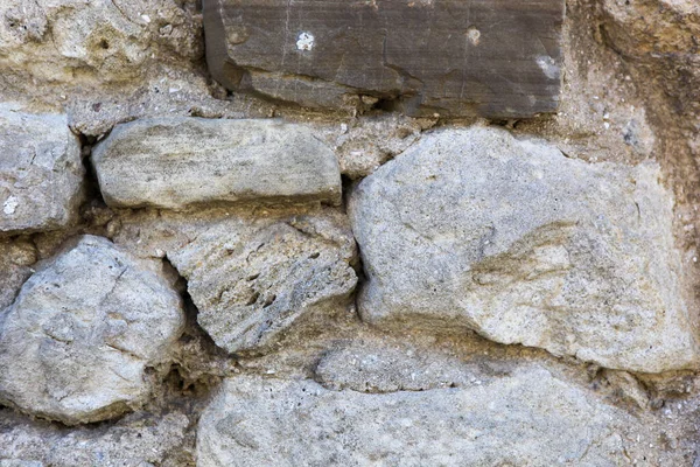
What's the z-distance of the surface at (126, 286) from the camera (centimeters)? Return JSON.
Answer:
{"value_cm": 109.9}
camera to the gray stone at (214, 162) distance pls
Give it in centimeters. Return JSON.
Answer:
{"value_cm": 109.8}
Say the depth of the rough stone block at (411, 426). Give it in centimeters. Return JSON.
Answer:
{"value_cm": 108.6}
Find the distance between the surface at (526, 245) and the camera. Give it in centimeters. Return JSON.
Answer:
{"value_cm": 109.4}
Distance of the gray stone at (214, 162) relative to the rough stone block at (411, 426) (centimeters)? Return JSON.
Answer:
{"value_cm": 28.9}
So how far away from us is the surface at (161, 229) in this picture (centimeters)? Return JSON.
Answer:
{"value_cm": 112.2}
